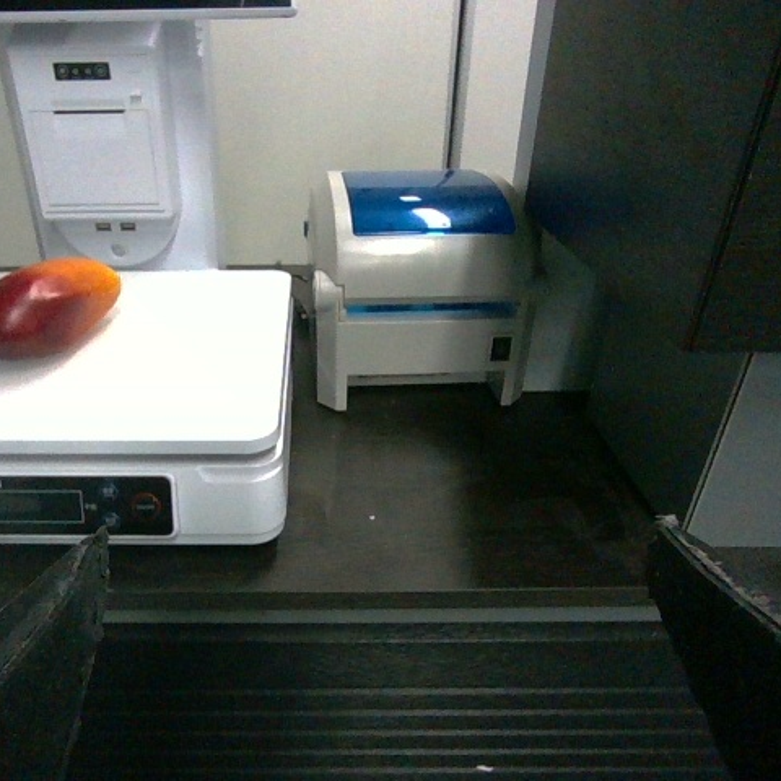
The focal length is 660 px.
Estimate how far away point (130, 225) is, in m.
0.64
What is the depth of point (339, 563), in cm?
40.4
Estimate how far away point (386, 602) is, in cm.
38.8
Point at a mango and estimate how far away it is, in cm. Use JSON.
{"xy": [39, 308], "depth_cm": 41.7}
